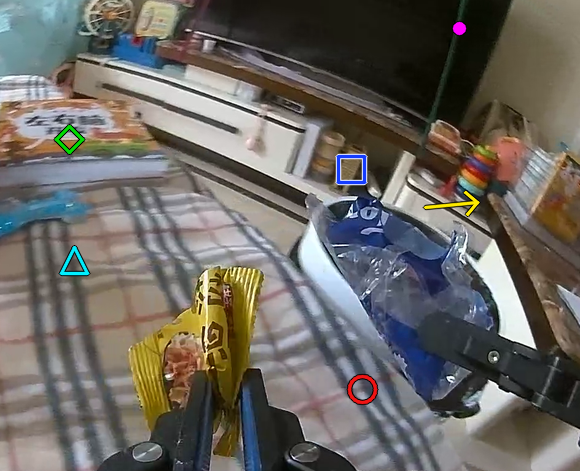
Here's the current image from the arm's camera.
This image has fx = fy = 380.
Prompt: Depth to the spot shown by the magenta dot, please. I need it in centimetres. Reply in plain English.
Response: About 115.1 cm.

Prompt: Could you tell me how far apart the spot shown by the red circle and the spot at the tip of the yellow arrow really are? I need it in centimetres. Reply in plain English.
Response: The distance is about 126.0 cm.

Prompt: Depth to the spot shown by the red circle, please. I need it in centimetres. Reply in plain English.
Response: That's 21.1 cm.

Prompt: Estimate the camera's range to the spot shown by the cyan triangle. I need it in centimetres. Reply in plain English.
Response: Around 20.8 cm.

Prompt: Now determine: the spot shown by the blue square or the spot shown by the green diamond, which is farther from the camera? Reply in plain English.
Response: The spot shown by the blue square is the more distant one.

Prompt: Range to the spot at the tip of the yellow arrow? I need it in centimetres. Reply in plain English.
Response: It's roughly 127.0 cm from the lens.

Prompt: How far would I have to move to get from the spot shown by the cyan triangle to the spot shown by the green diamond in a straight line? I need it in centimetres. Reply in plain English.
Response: Just about 15.6 cm.

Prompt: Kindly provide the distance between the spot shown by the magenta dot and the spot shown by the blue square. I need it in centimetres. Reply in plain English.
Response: Roughly 71.7 cm in a straight line.

